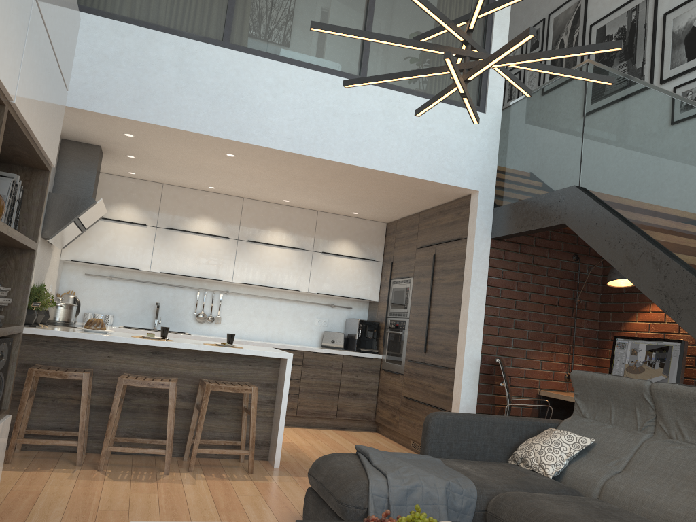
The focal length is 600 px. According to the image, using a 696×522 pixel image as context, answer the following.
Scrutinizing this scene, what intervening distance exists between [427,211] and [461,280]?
112cm

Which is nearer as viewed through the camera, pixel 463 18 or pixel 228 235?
pixel 463 18

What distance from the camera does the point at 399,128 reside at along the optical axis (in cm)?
503

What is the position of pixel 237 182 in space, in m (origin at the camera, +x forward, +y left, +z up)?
(5.96, 1.09, 0.78)

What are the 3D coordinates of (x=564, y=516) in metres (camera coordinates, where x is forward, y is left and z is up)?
(2.46, -0.88, -1.04)

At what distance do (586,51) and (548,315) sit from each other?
3673mm

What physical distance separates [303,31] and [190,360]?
2756 mm

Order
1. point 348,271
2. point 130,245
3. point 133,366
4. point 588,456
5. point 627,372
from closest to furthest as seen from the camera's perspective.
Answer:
point 588,456 → point 133,366 → point 627,372 → point 130,245 → point 348,271

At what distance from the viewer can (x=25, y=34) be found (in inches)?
79.7

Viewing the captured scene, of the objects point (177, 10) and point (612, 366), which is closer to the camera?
point (177, 10)

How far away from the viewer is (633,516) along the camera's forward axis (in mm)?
2647

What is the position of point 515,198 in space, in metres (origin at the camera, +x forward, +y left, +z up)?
(5.05, -1.40, 0.52)

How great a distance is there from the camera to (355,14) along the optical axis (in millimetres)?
5036

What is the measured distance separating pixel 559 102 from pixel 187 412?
370 centimetres

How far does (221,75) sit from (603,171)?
2851mm

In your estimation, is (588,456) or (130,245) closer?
(588,456)

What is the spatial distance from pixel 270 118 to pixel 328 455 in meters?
2.65

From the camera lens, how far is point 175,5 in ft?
14.9

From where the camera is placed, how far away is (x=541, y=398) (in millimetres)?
5255

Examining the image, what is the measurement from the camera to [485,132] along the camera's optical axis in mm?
5303

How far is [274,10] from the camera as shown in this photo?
4811 mm

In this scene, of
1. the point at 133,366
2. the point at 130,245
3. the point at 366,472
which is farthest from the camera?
the point at 130,245

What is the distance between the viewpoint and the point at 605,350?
542cm
